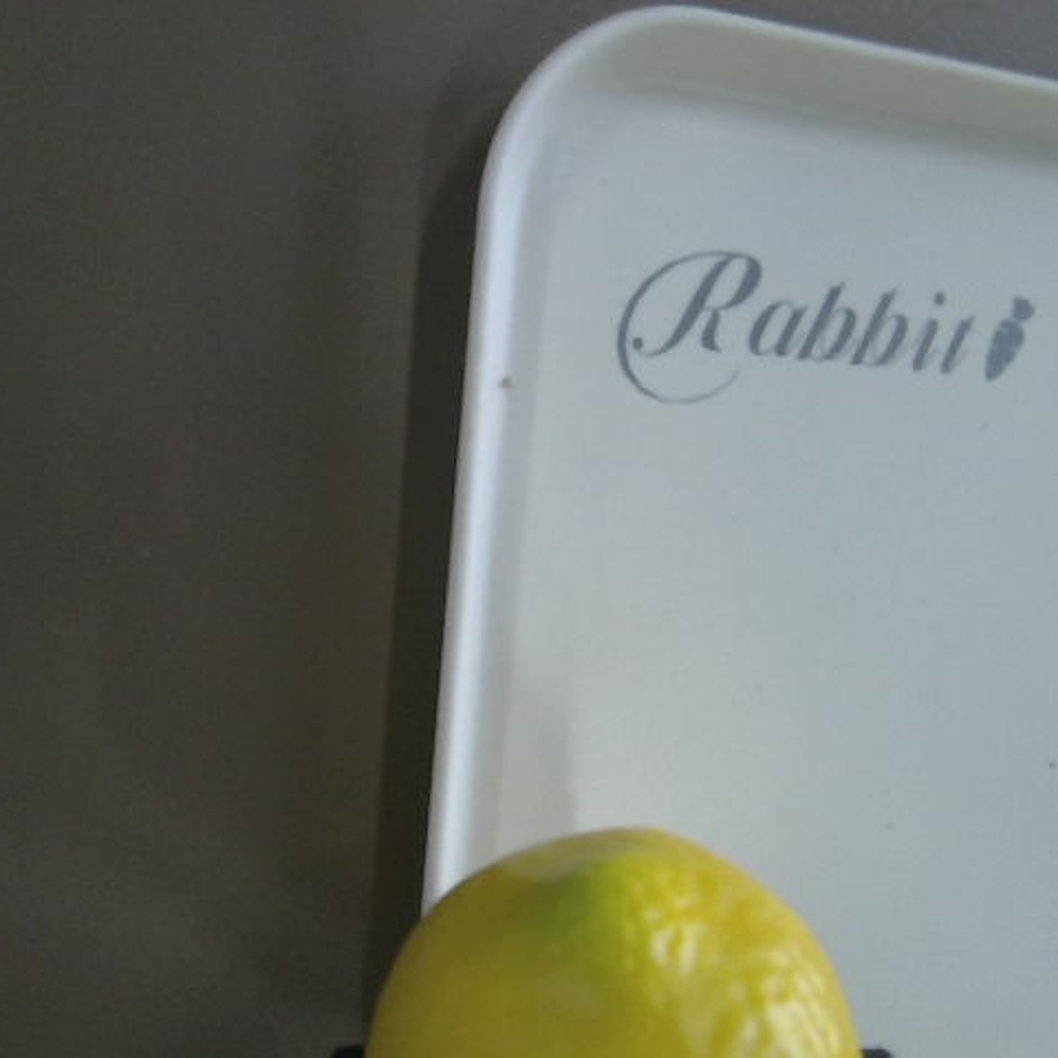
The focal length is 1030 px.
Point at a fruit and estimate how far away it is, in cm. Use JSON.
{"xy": [629, 942], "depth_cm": 11.4}
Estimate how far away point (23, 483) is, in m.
0.153
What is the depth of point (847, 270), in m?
0.188
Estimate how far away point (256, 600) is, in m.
0.166
